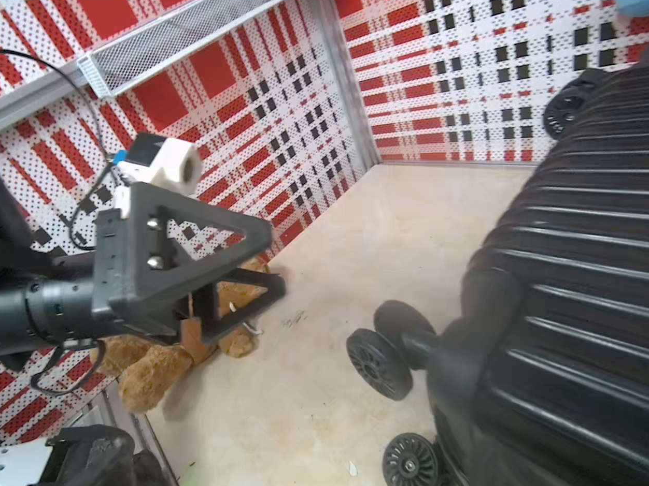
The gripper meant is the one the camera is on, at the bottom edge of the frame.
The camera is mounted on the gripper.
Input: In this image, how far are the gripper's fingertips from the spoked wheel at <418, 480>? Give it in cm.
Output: I'd put it at 25.7 centimetres.
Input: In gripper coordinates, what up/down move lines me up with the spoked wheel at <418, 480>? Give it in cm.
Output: It's 19.3 centimetres down in the gripper's frame.
